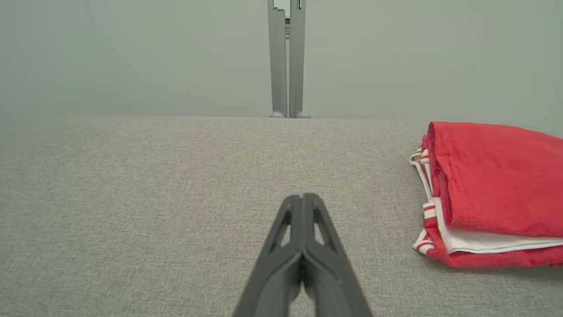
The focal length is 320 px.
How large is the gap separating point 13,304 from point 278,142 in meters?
0.30

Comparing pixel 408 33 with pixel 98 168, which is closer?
pixel 98 168

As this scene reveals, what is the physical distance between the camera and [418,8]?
67.2 cm

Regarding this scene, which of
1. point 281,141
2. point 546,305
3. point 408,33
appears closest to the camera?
point 546,305

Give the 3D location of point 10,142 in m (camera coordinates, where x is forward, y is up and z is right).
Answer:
(0.441, 0.022, -0.368)

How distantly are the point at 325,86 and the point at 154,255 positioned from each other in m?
0.61

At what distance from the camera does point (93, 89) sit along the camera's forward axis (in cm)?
81.7

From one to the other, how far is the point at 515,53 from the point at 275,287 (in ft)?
2.80

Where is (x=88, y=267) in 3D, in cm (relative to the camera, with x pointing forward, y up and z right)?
(26.1, -8.9, -15.8)

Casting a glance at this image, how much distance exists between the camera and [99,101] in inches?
32.83

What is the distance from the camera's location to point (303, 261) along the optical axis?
8.2cm

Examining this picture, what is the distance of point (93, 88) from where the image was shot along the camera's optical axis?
81.5 centimetres

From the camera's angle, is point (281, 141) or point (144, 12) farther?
point (144, 12)

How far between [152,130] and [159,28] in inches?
14.77

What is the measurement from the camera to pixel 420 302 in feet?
0.77

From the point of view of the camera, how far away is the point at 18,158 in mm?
401

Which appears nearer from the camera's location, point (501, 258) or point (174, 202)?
point (501, 258)

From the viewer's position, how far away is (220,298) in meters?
0.24

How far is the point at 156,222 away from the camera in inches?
11.81

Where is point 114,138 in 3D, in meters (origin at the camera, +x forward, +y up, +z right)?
(0.441, 0.027, -0.224)

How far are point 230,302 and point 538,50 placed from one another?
0.82m

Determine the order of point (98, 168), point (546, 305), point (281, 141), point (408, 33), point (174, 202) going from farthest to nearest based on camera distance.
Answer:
1. point (408, 33)
2. point (281, 141)
3. point (98, 168)
4. point (174, 202)
5. point (546, 305)

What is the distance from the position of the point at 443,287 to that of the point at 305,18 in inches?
23.97
